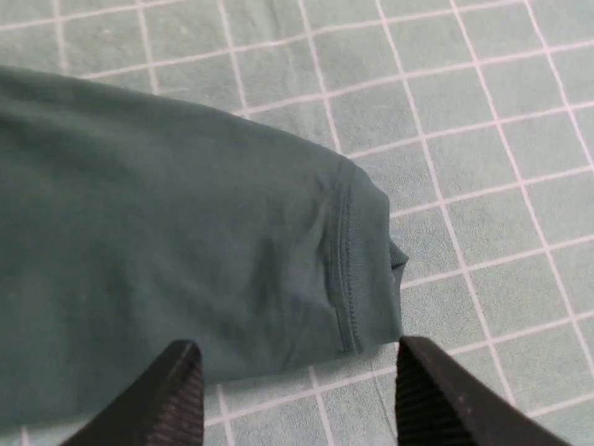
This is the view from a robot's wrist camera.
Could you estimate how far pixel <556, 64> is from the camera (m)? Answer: The camera is 0.352 meters from pixel <556, 64>.
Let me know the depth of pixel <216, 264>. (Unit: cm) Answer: Looks like 29.7 centimeters.
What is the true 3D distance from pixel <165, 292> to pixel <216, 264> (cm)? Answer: I'd say 3.0 centimeters.
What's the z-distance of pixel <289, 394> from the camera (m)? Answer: Its depth is about 0.285 meters.
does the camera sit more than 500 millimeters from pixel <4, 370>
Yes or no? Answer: no
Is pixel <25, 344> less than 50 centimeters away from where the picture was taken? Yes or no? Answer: yes
